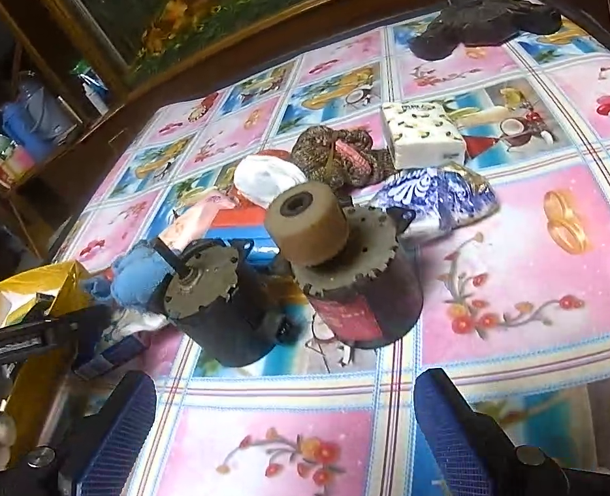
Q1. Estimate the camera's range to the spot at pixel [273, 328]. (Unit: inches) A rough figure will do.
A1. 10 inches

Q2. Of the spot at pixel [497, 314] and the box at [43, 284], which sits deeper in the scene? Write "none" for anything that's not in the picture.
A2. The box at [43, 284]

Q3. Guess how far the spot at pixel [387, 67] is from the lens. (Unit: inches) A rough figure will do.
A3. 19 inches

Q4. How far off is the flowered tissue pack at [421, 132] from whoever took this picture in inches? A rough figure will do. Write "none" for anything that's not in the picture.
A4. 12 inches

